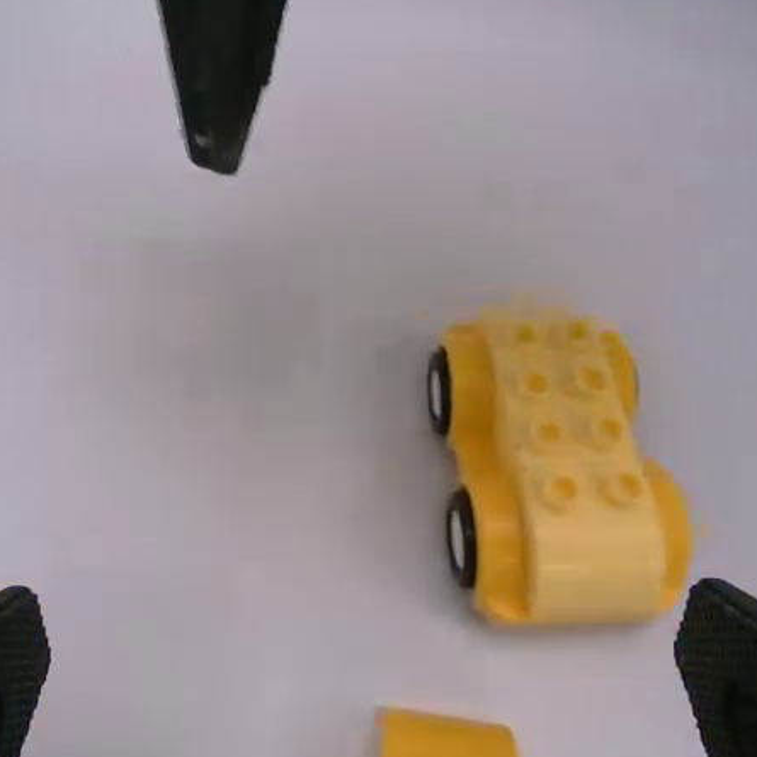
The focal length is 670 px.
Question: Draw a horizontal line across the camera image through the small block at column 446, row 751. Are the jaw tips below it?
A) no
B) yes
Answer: A

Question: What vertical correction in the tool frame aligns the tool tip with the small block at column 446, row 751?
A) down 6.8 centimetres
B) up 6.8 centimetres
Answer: A

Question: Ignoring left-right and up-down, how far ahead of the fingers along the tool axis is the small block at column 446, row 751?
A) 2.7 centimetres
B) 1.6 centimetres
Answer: A

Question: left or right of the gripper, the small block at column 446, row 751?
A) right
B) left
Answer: A

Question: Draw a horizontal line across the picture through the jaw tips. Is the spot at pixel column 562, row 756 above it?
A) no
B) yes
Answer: A

